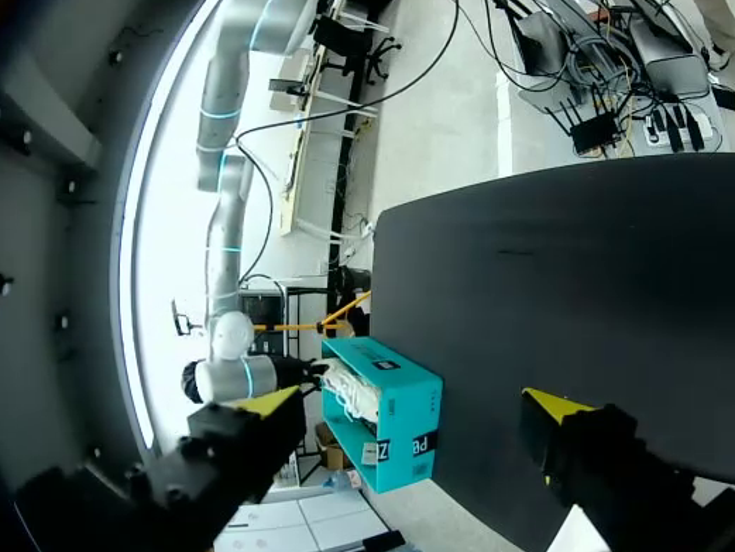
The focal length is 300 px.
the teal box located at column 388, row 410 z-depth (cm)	55
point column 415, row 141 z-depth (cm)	220
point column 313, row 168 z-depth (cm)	340
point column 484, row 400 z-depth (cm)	49
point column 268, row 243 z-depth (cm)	319
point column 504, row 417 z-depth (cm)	44
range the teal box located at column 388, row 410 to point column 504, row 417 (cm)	23
